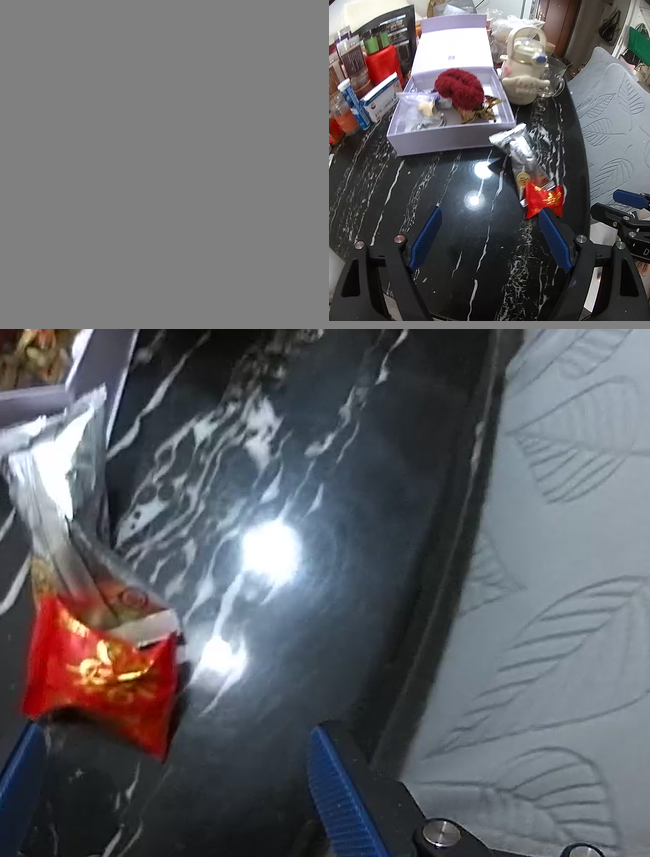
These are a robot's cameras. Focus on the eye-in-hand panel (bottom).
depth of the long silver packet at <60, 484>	19.2 centimetres.
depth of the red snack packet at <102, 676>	18.6 centimetres.
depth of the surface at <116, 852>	18.6 centimetres.
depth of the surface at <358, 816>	9.1 centimetres.
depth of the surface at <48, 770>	19.6 centimetres.
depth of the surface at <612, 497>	26.3 centimetres.
